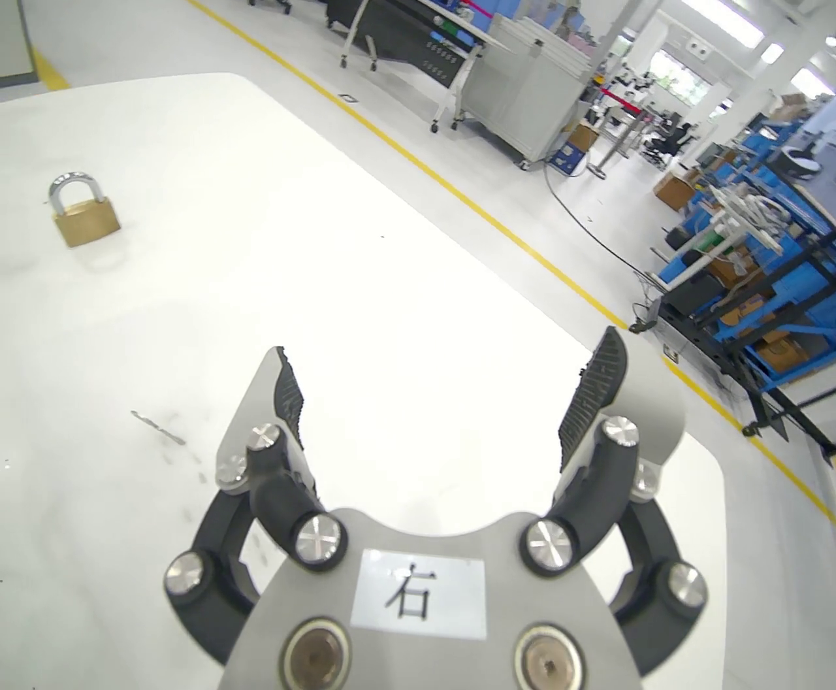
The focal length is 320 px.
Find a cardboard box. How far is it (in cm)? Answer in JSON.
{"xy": [671, 190], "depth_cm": 472.6}
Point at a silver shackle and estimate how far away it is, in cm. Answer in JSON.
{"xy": [96, 190], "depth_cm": 24.2}
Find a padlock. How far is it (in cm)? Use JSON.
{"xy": [85, 221], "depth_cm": 24.4}
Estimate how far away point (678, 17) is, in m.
3.90
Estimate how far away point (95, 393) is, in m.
0.20
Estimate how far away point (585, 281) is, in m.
2.16
